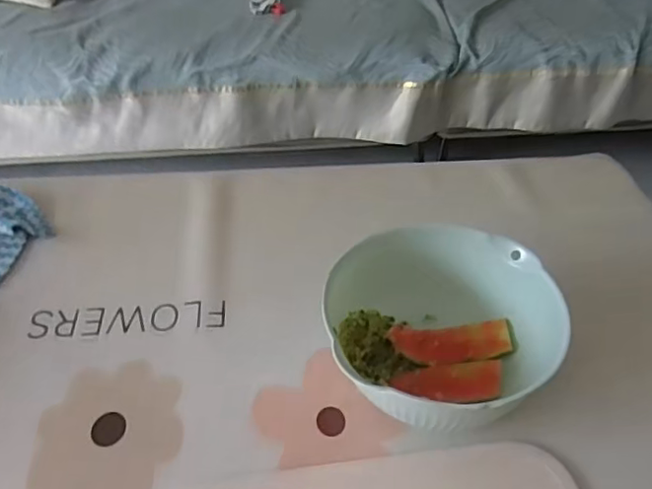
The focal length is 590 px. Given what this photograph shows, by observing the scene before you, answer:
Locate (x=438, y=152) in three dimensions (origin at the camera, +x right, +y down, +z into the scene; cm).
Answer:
(30.9, -25.3, 161.4)

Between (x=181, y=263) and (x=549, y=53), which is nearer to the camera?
(x=181, y=263)

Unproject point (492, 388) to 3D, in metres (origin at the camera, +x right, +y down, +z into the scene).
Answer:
(0.163, 0.141, 0.565)

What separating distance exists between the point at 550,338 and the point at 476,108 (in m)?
1.020

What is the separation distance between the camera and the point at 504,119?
4.846ft

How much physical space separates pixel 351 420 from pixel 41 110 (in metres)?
1.088

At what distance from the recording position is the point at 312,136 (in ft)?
4.723

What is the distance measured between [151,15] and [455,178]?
2.784 feet

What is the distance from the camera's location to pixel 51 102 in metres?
1.307

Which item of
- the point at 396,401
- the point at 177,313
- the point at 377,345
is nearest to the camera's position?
the point at 396,401

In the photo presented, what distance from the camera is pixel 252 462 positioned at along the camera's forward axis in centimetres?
54.1

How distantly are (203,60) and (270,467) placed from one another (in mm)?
976

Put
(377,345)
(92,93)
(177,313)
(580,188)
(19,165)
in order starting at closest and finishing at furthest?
(377,345) → (177,313) → (580,188) → (92,93) → (19,165)

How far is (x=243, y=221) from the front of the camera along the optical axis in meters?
0.833

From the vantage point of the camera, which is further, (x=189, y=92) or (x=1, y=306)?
(x=189, y=92)

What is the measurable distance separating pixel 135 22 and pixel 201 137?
276 mm

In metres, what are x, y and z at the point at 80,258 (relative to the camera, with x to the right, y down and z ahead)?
(-0.299, 0.018, 0.735)

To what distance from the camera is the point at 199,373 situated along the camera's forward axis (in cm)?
61.2

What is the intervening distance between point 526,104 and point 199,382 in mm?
1149

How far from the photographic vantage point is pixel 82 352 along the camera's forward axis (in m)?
0.641

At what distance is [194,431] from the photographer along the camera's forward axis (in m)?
0.563

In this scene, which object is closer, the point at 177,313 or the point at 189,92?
the point at 177,313

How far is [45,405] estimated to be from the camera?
0.594 metres
